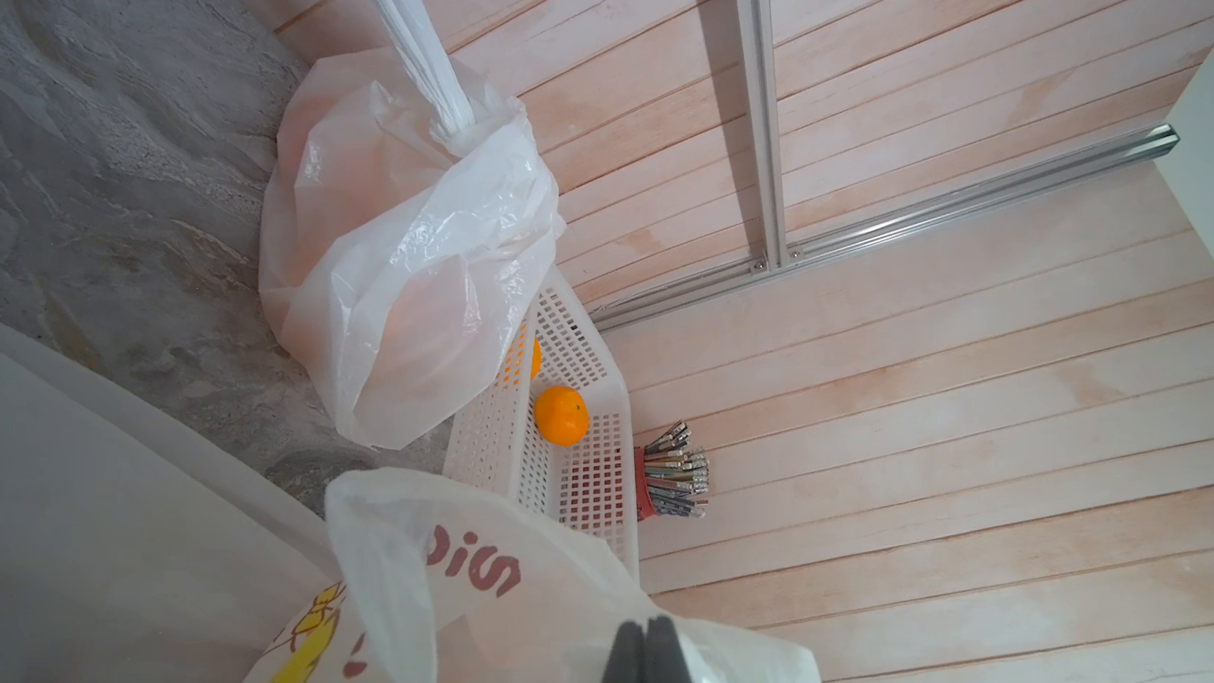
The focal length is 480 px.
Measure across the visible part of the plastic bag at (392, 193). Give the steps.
Real span ≈ 19.8 cm
Opposite edges: (278, 153), (554, 251)
Span in pixels = √((554 - 278)² + (251 - 153)²) = 293 px
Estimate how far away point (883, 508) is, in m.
0.672
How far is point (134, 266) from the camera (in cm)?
24.8
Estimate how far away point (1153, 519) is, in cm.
59.3
